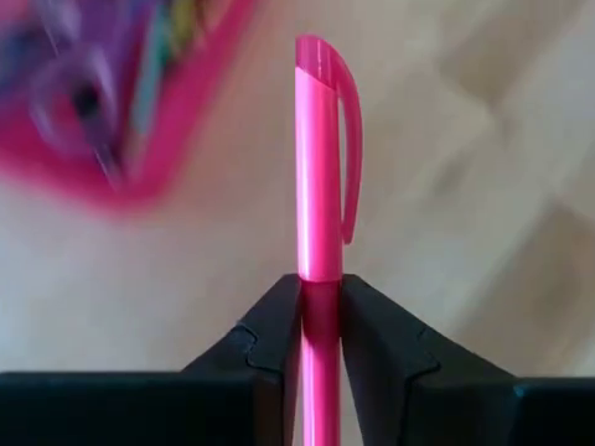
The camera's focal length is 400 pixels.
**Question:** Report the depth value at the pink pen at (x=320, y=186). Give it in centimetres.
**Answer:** Somewhere near 9.7 centimetres.

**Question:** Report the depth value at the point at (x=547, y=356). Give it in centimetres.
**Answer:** Somewhere near 16.1 centimetres.

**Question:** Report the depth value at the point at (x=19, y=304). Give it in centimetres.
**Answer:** Somewhere near 16.4 centimetres.

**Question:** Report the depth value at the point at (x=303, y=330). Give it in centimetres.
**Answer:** Somewhere near 9.7 centimetres.

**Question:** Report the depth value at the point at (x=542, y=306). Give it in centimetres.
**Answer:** Somewhere near 16.7 centimetres.

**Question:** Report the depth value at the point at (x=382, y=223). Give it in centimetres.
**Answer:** Somewhere near 17.7 centimetres.

